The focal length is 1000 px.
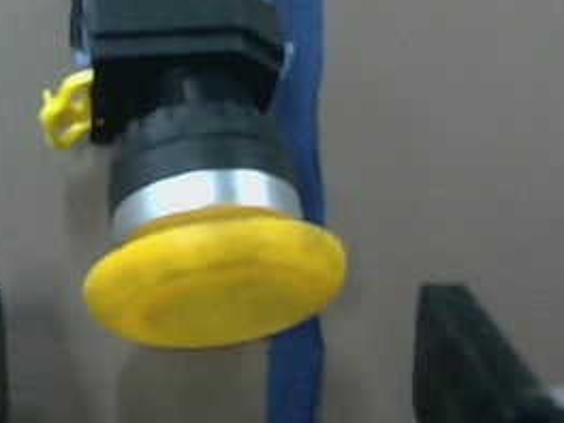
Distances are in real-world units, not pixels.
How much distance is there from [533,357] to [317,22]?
72 mm

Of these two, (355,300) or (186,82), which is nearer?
(186,82)

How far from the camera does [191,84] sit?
151 millimetres

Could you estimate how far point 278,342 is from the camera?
168 mm

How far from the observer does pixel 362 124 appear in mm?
187

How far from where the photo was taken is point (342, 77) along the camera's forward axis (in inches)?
7.50

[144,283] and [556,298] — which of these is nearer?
[144,283]

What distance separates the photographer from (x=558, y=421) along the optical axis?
0.120 metres

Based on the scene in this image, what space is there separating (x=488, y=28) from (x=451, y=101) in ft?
0.064

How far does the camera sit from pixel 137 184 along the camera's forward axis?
14.4 centimetres

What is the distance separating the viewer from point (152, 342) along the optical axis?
152 mm

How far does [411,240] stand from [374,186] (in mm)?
11

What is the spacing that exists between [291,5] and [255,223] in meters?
0.073

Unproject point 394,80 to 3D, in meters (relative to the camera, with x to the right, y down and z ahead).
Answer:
(0.021, -0.025, 0.192)

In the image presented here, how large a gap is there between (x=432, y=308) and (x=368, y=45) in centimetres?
6.1

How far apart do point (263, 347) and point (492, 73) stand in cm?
7.2

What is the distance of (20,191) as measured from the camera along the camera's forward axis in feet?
0.553

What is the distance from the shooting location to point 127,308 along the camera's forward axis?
14.2 cm

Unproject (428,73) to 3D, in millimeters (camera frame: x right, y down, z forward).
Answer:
(28, -26, 194)

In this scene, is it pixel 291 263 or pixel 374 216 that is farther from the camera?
pixel 374 216

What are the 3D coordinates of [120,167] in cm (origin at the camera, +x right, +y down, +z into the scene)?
(-2.4, -0.6, 14.8)
